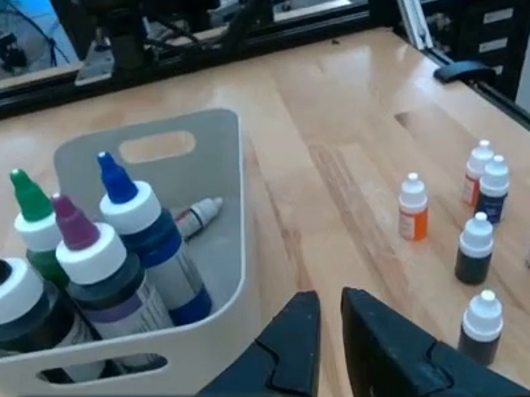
**To centre the green-tipped bottle at (36, 226) in view, should the wrist camera pan right or left?**
left

**If the green-tipped bottle at (36, 226) were pushed directly away from the centre of the photo, which way would it move in the image, right or left?**
left

